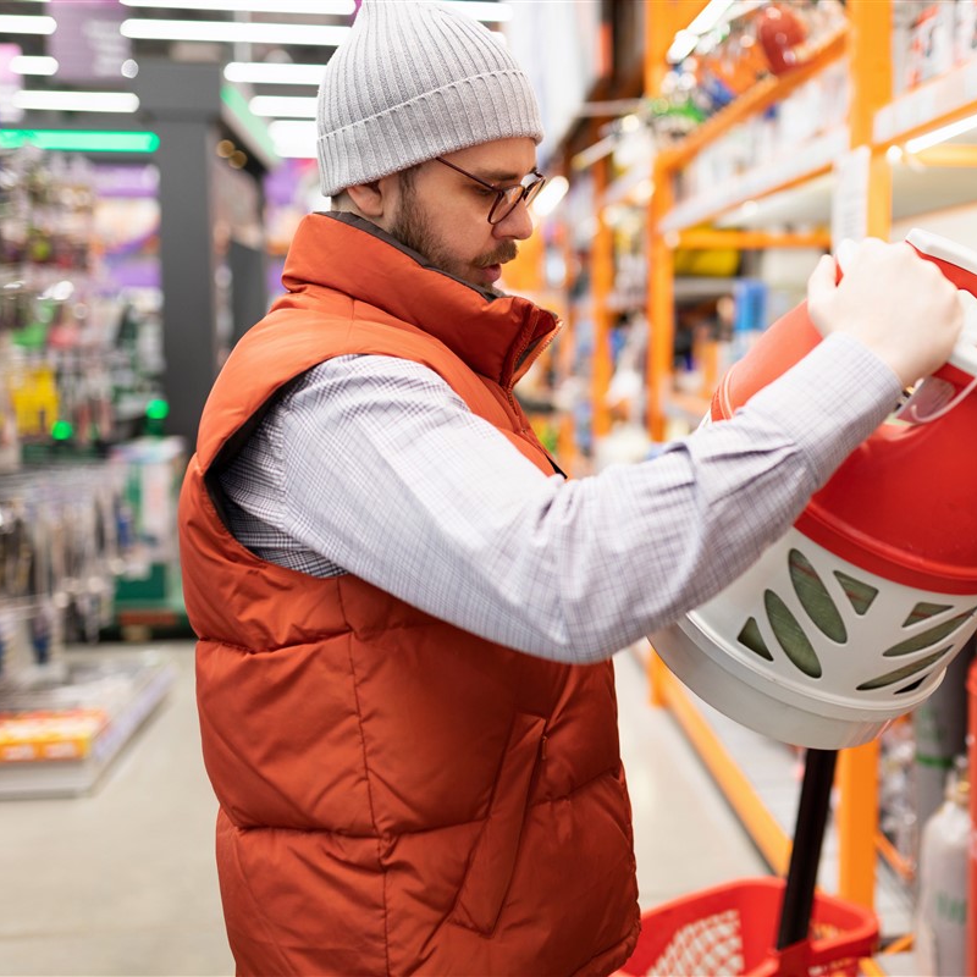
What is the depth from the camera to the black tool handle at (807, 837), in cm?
181.2
